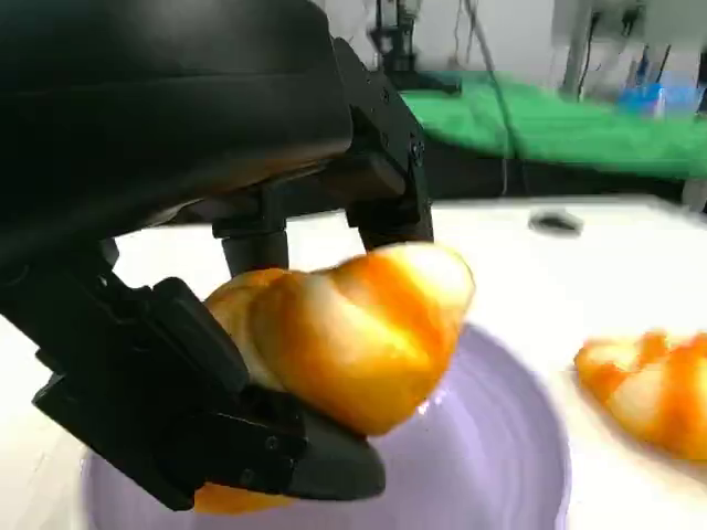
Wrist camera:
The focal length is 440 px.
In this picture, how far from the camera is the plate near 496,465?

7.6 in.

Along the viewing direction, how far away is the spot at 667,428?

7.8 in.

For this image, determine the depth of the spot at 533,275.

14.8 in.

Kindly provide the distance between the plate near 496,465 and the spot at 560,485.

1.3 in.

Distance of the spot at 483,160 from the lens?

20.4 in.

